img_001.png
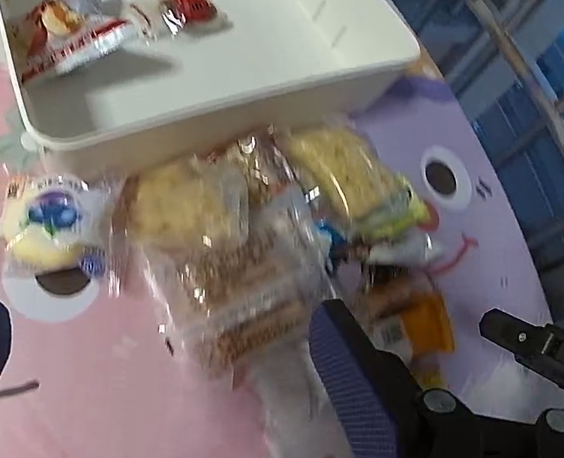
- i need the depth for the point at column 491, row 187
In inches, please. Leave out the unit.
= 18.3
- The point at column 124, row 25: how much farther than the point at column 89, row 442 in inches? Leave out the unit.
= 1.7
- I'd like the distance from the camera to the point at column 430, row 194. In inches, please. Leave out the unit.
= 16.7
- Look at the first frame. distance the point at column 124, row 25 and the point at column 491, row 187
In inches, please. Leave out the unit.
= 15.5
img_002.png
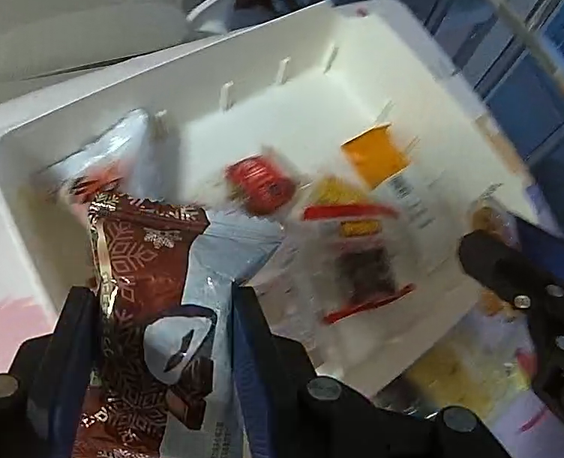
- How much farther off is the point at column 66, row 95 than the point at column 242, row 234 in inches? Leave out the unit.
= 9.0
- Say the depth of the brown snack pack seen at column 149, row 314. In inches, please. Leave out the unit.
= 4.4
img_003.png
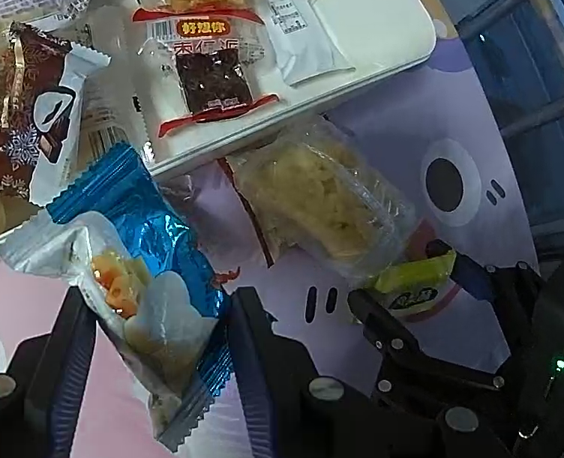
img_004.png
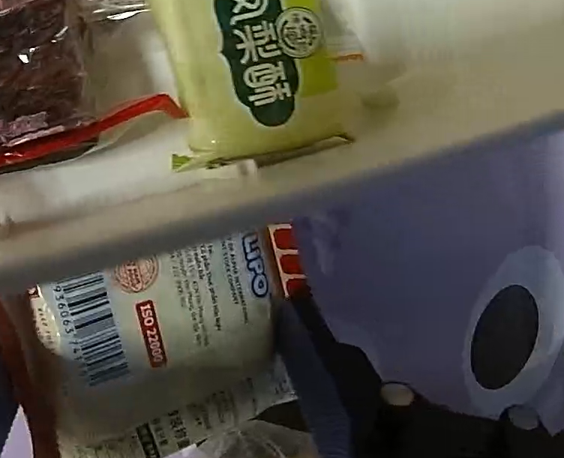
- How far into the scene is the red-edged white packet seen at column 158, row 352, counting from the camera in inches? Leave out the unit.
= 3.7
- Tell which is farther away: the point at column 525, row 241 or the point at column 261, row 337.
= point at column 525, row 241
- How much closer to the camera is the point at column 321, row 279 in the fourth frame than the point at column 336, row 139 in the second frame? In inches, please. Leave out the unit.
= 11.2
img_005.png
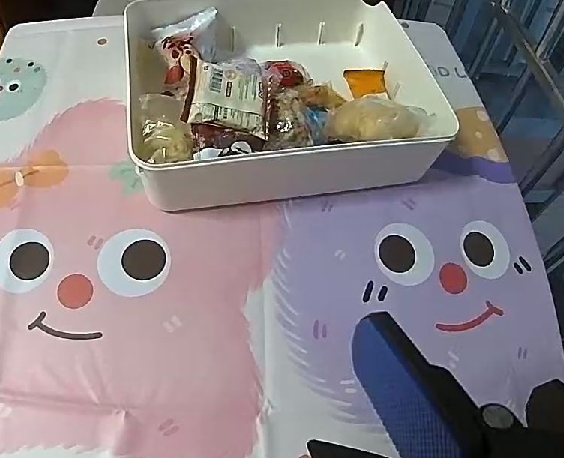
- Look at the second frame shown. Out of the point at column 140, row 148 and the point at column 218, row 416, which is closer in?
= point at column 218, row 416
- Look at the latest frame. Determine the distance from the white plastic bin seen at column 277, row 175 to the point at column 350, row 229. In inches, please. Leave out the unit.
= 3.9
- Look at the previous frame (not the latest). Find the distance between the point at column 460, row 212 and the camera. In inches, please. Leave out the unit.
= 5.1
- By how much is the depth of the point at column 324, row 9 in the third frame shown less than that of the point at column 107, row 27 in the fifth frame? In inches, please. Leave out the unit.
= 10.0
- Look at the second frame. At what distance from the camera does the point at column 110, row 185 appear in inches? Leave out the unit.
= 10.8
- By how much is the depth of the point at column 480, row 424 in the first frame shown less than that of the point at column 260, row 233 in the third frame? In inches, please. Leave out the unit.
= 7.5
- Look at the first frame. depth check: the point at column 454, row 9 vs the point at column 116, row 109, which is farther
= point at column 454, row 9
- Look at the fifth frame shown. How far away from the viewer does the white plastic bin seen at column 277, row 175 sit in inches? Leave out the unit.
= 16.1
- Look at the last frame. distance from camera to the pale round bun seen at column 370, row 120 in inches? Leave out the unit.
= 16.7
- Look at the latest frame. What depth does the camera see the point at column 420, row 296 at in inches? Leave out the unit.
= 17.1
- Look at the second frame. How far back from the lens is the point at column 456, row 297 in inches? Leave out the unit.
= 12.5
